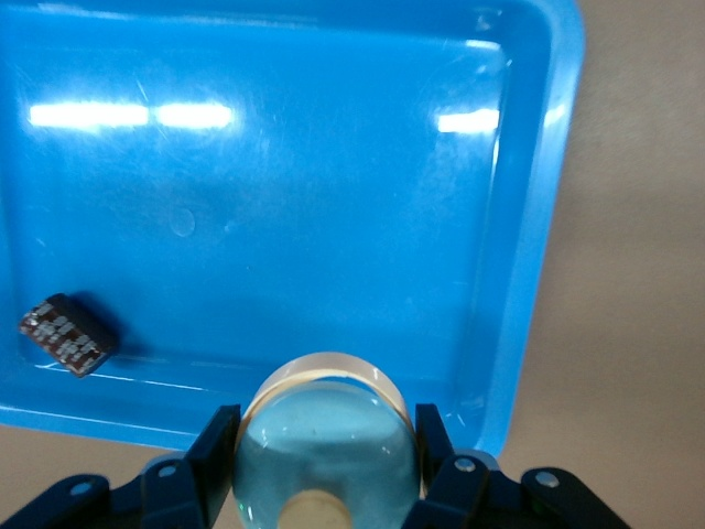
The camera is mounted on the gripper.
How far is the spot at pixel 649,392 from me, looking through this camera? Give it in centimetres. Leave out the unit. 25.2
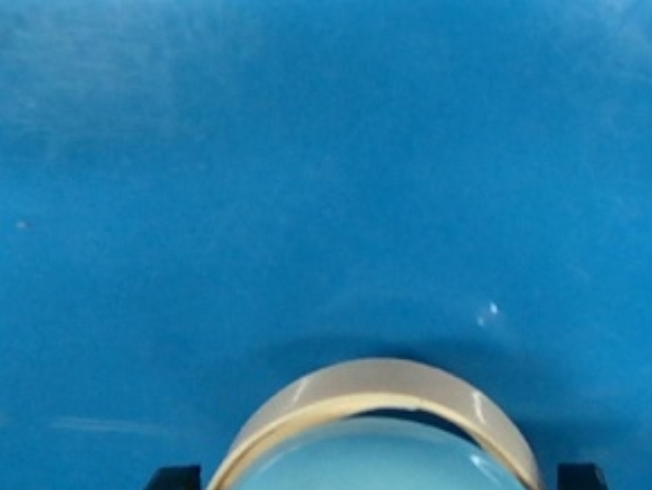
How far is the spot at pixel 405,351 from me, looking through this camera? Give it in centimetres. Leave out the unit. 16.8
